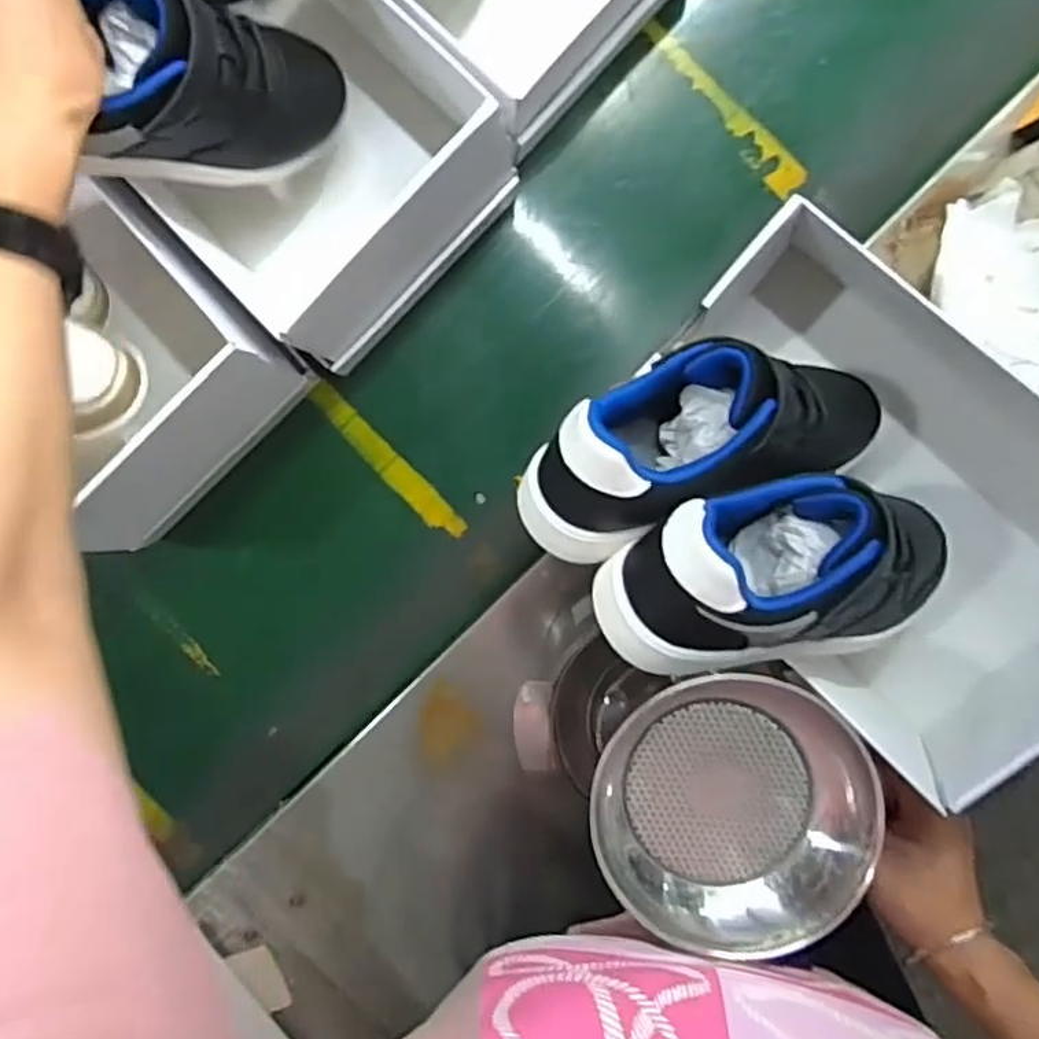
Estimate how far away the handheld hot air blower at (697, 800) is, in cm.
40.1
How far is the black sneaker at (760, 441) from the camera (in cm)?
42.7
